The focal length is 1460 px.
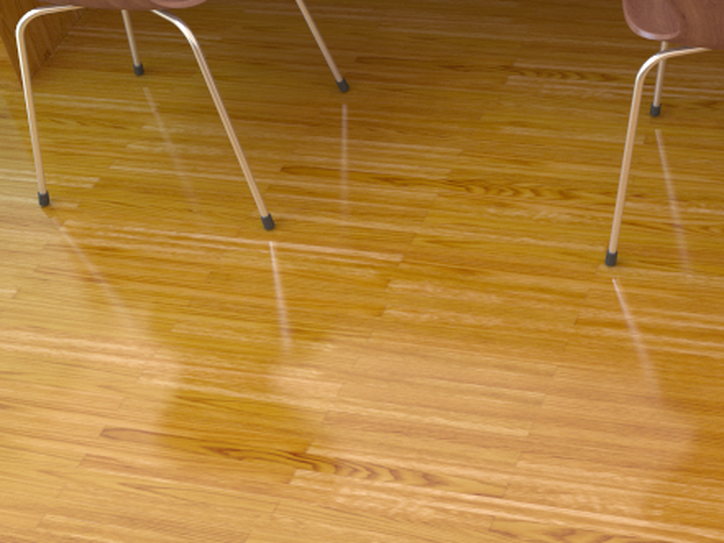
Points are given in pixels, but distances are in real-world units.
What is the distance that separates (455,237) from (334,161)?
0.98 feet

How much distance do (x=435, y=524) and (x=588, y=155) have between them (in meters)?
0.74

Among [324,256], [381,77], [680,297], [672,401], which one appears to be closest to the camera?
[672,401]

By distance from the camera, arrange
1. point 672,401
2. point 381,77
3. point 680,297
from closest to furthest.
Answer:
1. point 672,401
2. point 680,297
3. point 381,77

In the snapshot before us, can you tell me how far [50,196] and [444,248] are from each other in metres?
0.71

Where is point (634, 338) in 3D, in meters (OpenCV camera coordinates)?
(0.39, 0.10, 2.07)

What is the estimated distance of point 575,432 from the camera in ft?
6.47

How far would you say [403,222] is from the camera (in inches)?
91.9

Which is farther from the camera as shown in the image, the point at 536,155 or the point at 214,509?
the point at 536,155

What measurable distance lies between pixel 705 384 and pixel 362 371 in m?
0.49

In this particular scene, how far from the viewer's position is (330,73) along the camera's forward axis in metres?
2.65

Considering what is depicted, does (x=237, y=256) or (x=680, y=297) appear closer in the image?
(x=680, y=297)

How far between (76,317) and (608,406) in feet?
2.77

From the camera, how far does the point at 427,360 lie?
2.12 meters

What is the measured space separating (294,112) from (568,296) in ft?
2.26

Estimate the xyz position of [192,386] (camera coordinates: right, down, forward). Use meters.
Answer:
(-0.24, 0.16, 2.16)

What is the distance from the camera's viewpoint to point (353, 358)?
84.4 inches

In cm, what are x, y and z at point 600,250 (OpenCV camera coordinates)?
(36, -3, 221)

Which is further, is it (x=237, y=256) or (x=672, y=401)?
(x=237, y=256)

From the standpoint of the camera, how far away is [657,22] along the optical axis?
6.43 feet

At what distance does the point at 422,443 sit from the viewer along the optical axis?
6.59 ft

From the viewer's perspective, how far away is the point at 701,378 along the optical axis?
1995mm

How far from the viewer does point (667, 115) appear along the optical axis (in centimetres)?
241
